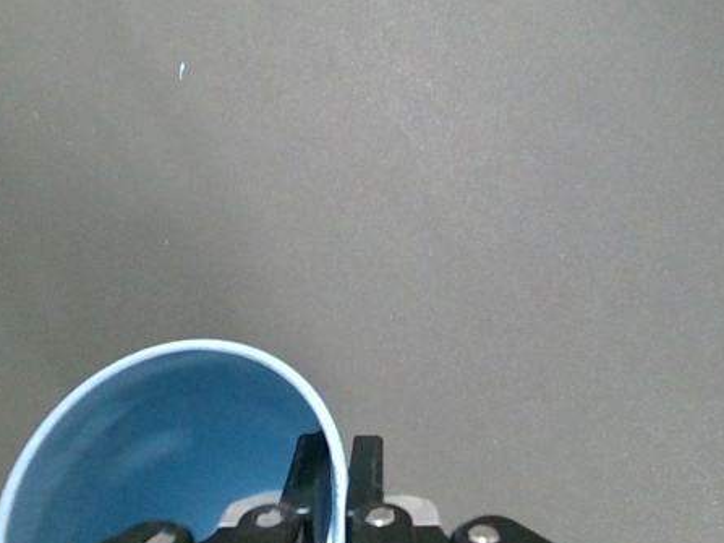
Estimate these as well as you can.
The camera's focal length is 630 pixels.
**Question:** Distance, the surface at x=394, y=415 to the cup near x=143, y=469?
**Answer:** approx 11.4 centimetres

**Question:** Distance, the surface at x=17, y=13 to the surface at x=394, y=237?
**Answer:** approx 23.0 centimetres

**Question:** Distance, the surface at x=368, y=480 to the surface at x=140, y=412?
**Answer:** approx 7.1 centimetres

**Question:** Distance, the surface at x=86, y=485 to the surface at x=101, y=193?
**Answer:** approx 17.2 centimetres

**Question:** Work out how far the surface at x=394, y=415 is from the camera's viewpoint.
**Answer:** 26.4 centimetres, roughly.

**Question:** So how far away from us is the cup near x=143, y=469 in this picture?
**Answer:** 18.0 centimetres, roughly.

